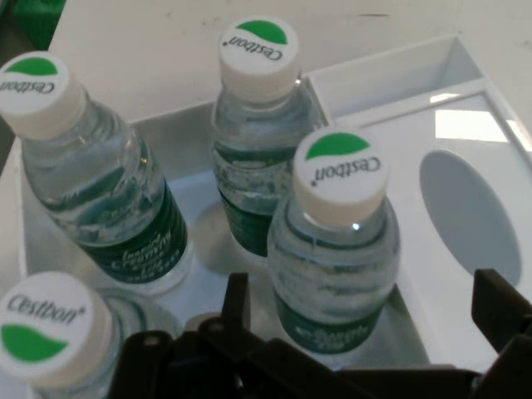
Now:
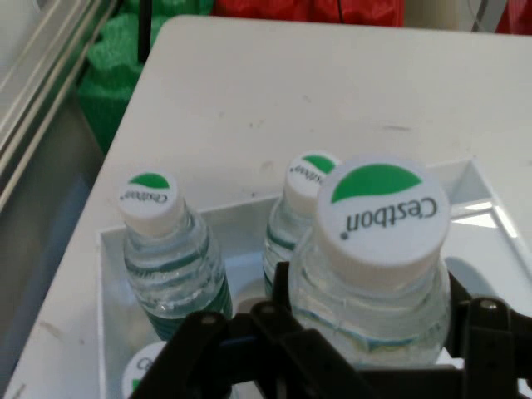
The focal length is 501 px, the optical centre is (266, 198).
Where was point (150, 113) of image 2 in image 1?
[85, 19]
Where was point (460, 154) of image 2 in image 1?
[447, 39]
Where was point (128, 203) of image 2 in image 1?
[4, 97]
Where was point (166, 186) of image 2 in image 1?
[53, 72]
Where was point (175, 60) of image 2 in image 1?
out of view
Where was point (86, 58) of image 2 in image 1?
out of view
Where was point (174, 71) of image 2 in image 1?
out of view
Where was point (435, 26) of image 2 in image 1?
out of view
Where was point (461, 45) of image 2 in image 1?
out of view
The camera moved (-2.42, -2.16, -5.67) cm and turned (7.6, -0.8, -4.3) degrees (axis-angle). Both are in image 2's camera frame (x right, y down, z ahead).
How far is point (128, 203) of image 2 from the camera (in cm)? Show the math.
Same point in image 1: (4, 97)
Lens distortion: small
With the camera's turn undone = (4, 97) rotated by (-7.6, 0.8, 4.3) degrees = (24, 147)
Shift in x = 24 - 128 = -104 px
Pixels from centre = 24 - 266 = -242 px
Depth = (focal length * move right - pixels from centre * move ahead) / shift = (501 * (-2.42) - (-242) * (-5.67)) / (-104) = (-1212.42 - 1372.14) / (-104) = -2584.56 / (-104) = 24.9 cm
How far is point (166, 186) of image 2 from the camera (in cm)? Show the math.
Same point in image 1: (53, 72)
Lens distortion: small
With the camera's turn undone = (53, 72) rotated by (-7.6, 0.8, 4.3) degrees = (74, 126)
Shift in x = 74 - 166 = -92 px
Pixels from centre = 74 - 266 = -192 px
Depth = (focal length * move right - pixels from centre * move ahead) / shift = (501 * (-2.42) - (-192) * (-5.67)) / (-92) = (-1212.42 - 1088.64) / (-92) = -2301.06 / (-92) = 25.0 cm
